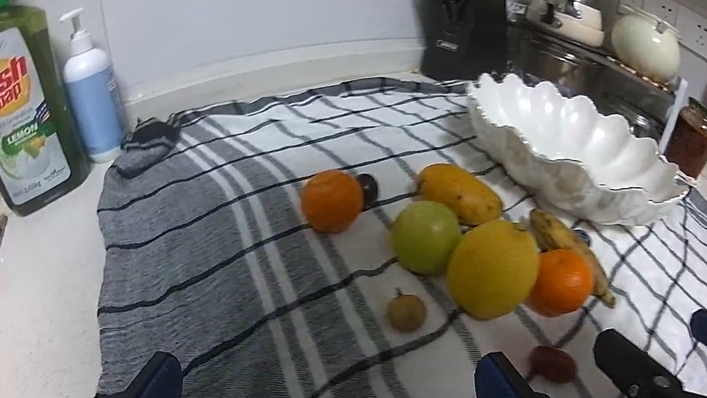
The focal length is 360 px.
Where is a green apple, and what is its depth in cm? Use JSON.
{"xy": [424, 231], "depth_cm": 22.4}
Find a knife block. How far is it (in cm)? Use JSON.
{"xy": [466, 48], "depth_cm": 48.7}
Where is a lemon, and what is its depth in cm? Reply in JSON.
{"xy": [492, 270], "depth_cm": 18.4}
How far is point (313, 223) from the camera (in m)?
0.260
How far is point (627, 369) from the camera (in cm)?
10.0
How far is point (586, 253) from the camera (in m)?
0.226
